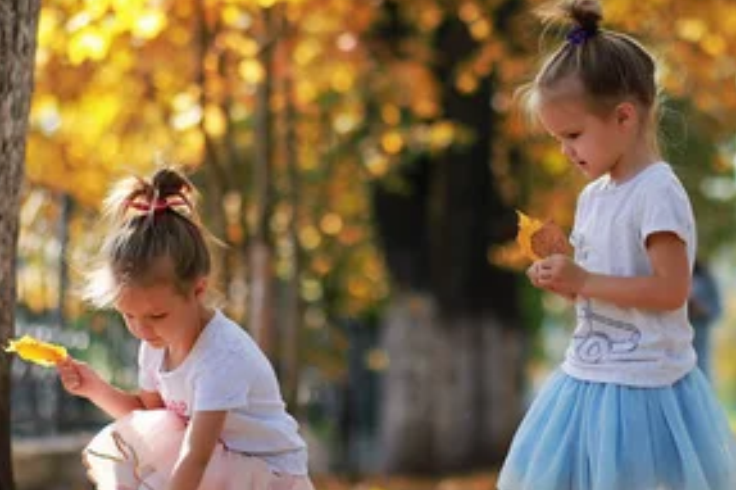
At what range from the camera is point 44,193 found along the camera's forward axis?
26167 mm

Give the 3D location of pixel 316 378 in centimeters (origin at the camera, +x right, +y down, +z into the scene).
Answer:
(-63, 164, 4896)

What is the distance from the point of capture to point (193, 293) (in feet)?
37.3

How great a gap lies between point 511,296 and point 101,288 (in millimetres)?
29240

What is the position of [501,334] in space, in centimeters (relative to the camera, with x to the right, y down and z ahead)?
(132, 89, 3932)

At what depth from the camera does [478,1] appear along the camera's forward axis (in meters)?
36.4

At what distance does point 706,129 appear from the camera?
42.9 m

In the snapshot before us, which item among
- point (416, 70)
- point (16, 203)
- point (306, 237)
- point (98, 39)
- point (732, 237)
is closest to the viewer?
point (16, 203)

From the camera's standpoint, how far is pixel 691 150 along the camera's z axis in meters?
42.7

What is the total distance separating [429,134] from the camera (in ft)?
118

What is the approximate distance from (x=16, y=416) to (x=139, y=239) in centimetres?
1466

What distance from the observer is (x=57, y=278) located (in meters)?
26.3

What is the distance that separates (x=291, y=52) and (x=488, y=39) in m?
4.38

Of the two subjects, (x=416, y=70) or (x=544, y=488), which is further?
(x=416, y=70)

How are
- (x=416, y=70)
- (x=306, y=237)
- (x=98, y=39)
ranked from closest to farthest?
(x=98, y=39), (x=416, y=70), (x=306, y=237)

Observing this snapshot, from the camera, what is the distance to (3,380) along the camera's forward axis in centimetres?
1395

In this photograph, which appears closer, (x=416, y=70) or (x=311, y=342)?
(x=416, y=70)

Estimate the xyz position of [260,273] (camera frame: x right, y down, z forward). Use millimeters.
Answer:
(-765, 201, 28285)

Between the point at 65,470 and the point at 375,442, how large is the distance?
1266 inches

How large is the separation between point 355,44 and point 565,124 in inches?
926

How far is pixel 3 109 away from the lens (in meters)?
13.6

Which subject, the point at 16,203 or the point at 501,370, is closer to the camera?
the point at 16,203

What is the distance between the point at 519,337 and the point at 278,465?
2934 cm
